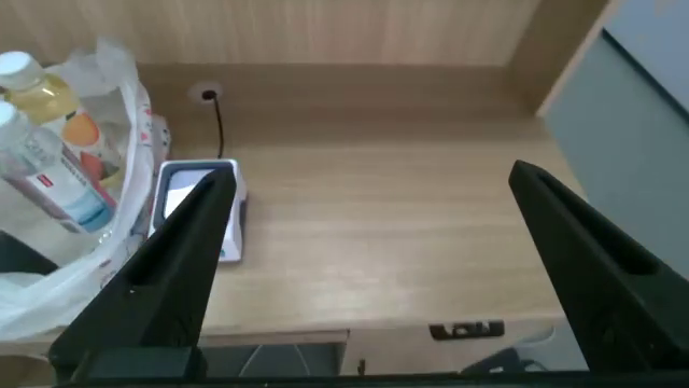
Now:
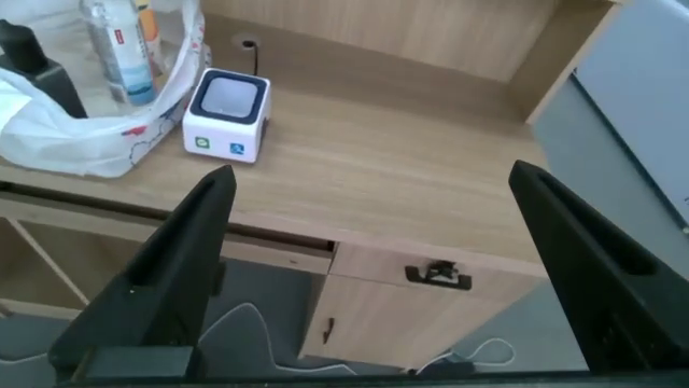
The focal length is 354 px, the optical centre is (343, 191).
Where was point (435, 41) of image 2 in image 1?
[416, 37]
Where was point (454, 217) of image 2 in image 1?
[476, 271]
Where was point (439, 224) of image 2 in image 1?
[460, 287]
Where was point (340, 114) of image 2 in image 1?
[325, 167]
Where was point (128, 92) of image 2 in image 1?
[80, 222]
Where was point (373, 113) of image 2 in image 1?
[361, 155]
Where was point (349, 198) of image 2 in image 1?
[353, 279]
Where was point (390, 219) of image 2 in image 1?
[403, 295]
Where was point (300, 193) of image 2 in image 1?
[298, 285]
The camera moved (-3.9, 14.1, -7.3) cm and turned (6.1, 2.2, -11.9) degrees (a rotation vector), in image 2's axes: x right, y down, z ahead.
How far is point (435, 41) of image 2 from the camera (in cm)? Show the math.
Same point in image 1: (416, 37)
Lens distortion: small
With the camera's turn undone = (416, 37) rotated by (-6.1, -2.2, 11.9) degrees = (425, 97)
Parallax in y = 97 - 41 = 56 px
Pixels from centre = 97 - 191 = -94 px
Depth = (focal length * move down - pixels from centre * move ahead) / parallax = (354 * 14.1 - (-94) * (-7.3)) / 56 = (4991.4 - 686.2) / 56 = 4305.2 / 56 = 76.9 cm
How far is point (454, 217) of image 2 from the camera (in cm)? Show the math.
Same point in image 1: (476, 271)
Lens distortion: small
With the camera's turn undone = (476, 271) rotated by (-6.1, -2.2, 11.9) degrees = (441, 335)
Parallax in y = 335 - 217 = 118 px
Pixels from centre = 335 - 191 = 144 px
Depth = (focal length * move down - pixels from centre * move ahead) / parallax = (354 * 14.1 - 144 * (-7.3)) / 118 = (4991.4 - (-1051.2)) / 118 = 6042.6 / 118 = 51.2 cm
